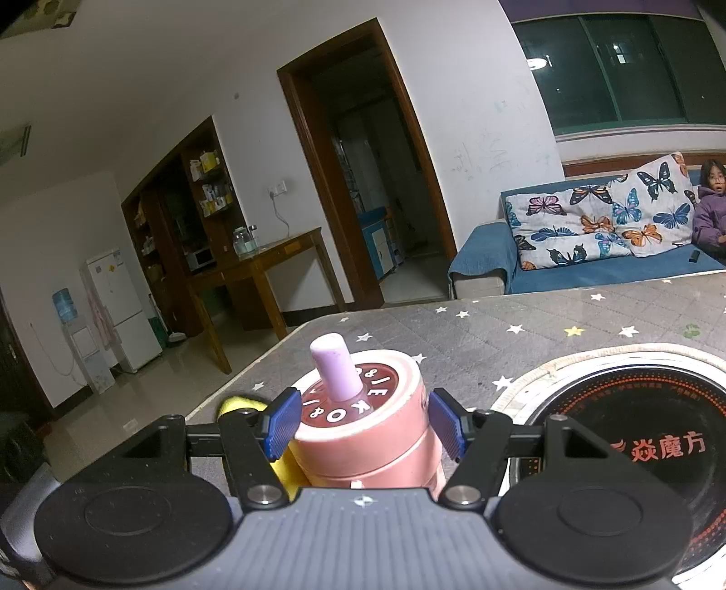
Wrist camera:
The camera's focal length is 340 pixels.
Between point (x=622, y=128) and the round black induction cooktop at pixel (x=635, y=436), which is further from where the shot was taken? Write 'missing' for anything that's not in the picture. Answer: point (x=622, y=128)
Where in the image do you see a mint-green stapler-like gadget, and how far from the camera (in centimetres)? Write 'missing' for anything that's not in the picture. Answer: missing
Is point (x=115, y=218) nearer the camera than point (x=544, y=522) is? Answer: no
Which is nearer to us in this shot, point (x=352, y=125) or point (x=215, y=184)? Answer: point (x=215, y=184)
